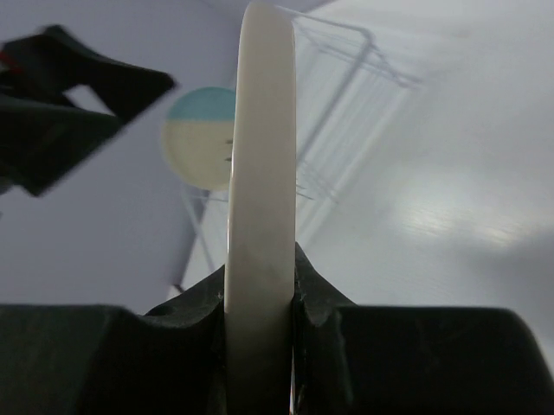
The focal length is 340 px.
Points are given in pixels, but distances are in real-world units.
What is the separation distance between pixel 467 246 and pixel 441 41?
28.7 cm

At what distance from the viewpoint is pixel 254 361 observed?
0.079 meters

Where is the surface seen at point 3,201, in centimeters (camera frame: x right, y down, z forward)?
(-57.5, -0.9, 68.9)

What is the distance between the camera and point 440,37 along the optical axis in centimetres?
46.5

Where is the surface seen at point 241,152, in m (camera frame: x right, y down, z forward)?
(-0.011, -0.014, 0.088)

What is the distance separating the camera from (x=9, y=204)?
694mm

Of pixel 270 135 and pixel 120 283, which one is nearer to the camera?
pixel 270 135

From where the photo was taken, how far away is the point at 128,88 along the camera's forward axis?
0.991ft

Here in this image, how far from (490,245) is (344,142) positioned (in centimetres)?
28.5

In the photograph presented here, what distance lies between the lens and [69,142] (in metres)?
0.224

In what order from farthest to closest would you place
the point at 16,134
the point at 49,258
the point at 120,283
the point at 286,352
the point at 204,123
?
1. the point at 120,283
2. the point at 49,258
3. the point at 204,123
4. the point at 16,134
5. the point at 286,352

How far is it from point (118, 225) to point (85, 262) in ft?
0.365

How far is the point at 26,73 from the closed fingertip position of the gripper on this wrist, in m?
0.256

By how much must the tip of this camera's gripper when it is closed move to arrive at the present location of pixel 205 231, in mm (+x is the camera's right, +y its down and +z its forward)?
(-201, 49, 742)

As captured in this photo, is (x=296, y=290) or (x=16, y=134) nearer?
(x=296, y=290)

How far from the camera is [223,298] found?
84 millimetres

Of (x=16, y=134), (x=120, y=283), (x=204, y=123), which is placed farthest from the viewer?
(x=120, y=283)

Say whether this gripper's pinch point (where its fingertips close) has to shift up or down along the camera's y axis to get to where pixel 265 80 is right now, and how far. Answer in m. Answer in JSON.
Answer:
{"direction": "up", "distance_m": 0.054}

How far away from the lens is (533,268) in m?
0.309

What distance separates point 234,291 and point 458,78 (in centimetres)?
45.2

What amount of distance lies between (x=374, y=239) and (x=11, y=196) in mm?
729

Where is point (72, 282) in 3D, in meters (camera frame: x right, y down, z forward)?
(-0.492, 0.178, 0.781)

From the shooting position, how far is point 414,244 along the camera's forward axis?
0.413 meters

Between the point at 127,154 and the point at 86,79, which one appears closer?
the point at 86,79

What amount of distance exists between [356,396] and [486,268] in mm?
374

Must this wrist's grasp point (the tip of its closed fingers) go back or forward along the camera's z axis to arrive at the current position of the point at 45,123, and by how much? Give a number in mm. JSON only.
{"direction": "forward", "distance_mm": 66}

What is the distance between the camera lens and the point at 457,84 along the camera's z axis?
0.424m
